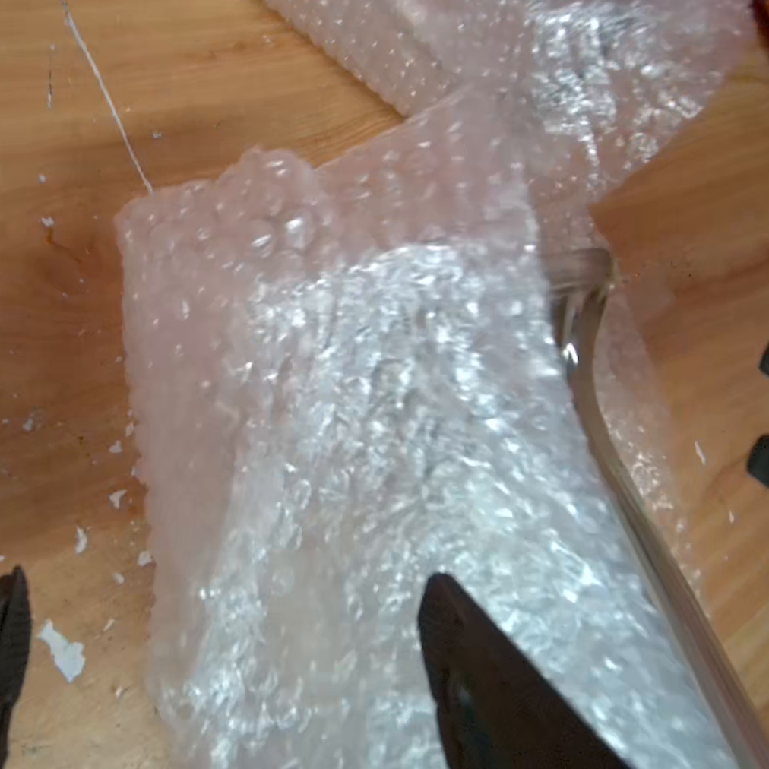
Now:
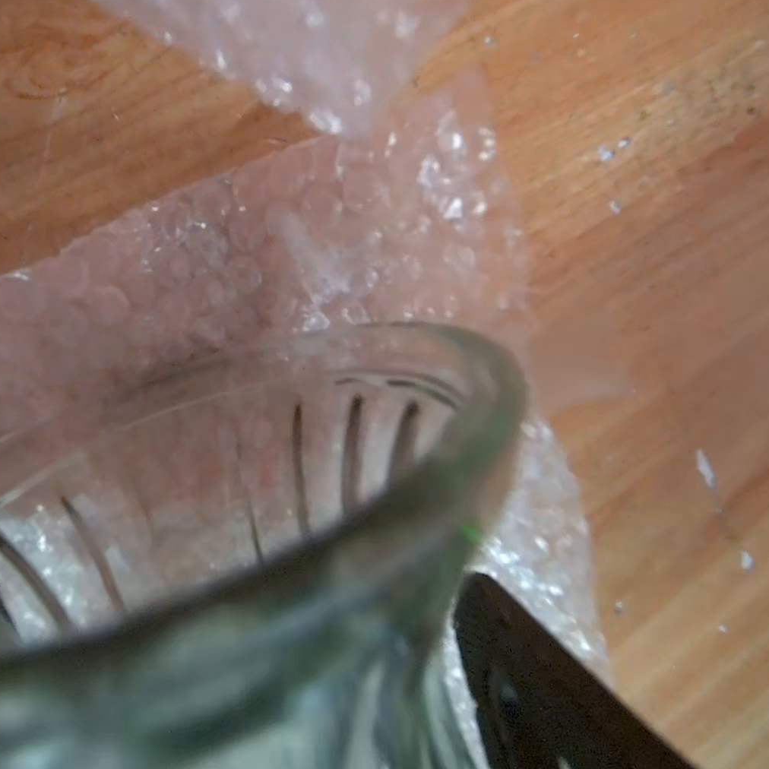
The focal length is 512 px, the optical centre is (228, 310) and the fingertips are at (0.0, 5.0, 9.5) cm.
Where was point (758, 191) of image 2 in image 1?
[702, 313]
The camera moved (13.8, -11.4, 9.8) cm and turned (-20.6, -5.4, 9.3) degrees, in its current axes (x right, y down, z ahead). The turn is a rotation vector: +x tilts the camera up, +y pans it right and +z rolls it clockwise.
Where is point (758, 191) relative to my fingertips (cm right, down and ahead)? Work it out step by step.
In image 1: (702, 313)
Lens distortion: small
Corrected for the turn = (702, 313) rotated by (20.6, 5.4, -9.3) degrees = (834, 10)
Shift in y = 10 - 191 = -181 px
Pixels from centre = 10 - 310 = -300 px
Depth = (focal length * move down - pixels from centre * move ahead) / shift = (512 * (-11.4) - (-300) * 9.8) / (-181) = (-5836.8 - (-2940)) / (-181) = -2896.8 / (-181) = 16.0 cm
Right of the camera ~ 16.6 cm
Down from the camera ~ -3.5 cm
From the fingertips = (right, down, depth) - fingertips = (16.6, -3.5, 16.0) - (0.0, 5.0, 9.5) = (16.6, -8.5, 6.5) cm
Would the fingertips close on that exact spot? no
